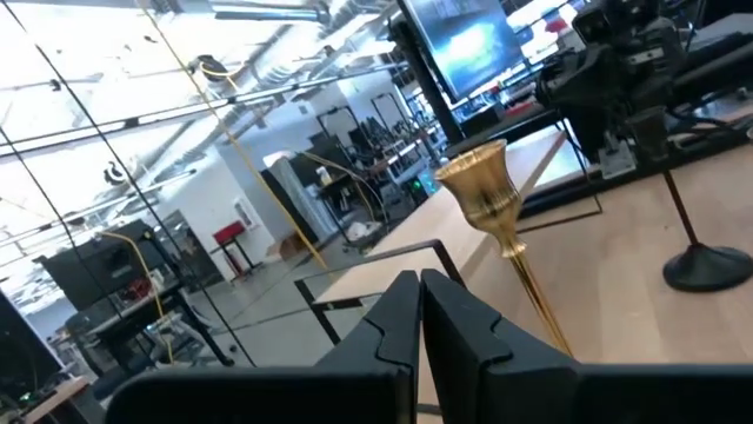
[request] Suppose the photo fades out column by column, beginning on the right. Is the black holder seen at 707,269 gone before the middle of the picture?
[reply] yes
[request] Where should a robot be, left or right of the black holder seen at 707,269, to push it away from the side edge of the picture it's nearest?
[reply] right
